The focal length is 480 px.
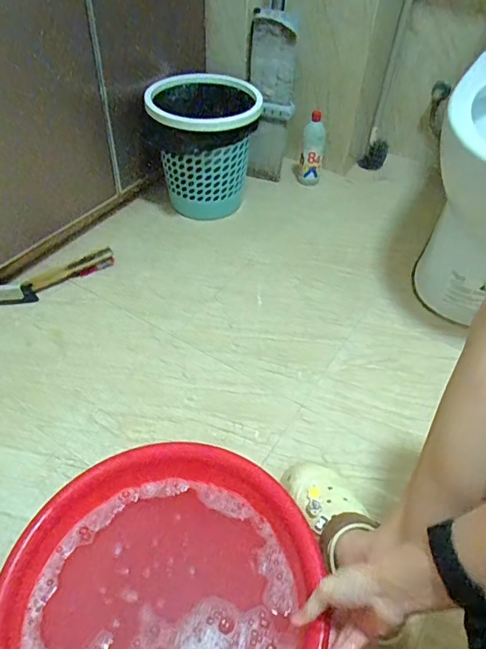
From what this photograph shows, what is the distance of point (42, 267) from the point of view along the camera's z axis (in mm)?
1026

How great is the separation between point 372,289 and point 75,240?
2.235 feet

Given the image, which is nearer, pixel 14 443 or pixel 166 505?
pixel 166 505

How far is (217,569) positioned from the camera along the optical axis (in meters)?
0.59

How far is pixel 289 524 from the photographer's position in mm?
585

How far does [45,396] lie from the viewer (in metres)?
0.85

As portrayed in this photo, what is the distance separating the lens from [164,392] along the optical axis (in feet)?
2.83

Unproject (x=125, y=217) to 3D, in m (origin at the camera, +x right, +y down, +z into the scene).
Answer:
(-0.295, -0.268, 1.197)

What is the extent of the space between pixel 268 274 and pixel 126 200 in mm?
452

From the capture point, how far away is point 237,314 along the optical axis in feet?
3.31

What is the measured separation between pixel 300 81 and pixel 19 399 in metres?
0.97

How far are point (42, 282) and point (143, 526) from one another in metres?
0.60

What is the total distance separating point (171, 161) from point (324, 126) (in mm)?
426

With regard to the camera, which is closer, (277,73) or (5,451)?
(5,451)

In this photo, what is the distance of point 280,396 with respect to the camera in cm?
86.9

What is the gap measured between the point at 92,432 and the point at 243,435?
9.97 inches

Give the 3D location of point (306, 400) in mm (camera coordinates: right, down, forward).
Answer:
(115, 138, 867)

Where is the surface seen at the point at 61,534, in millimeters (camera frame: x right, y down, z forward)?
(-230, 265, 604)

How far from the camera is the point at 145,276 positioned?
42.08 inches

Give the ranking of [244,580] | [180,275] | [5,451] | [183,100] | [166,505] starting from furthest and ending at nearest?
[183,100]
[180,275]
[5,451]
[166,505]
[244,580]

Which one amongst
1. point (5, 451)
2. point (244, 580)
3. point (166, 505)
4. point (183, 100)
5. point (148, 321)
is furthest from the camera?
point (183, 100)

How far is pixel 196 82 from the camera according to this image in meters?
1.13

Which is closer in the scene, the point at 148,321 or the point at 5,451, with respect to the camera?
the point at 5,451
